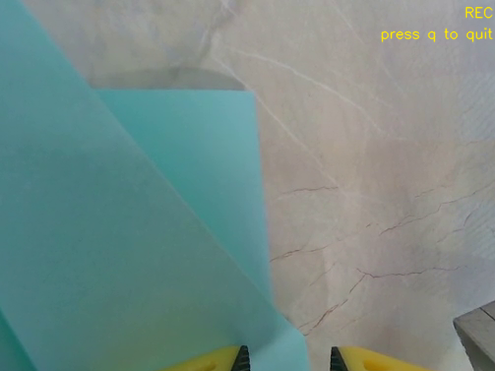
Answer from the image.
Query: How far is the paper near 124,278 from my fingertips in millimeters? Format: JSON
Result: {"result_mm": 44}
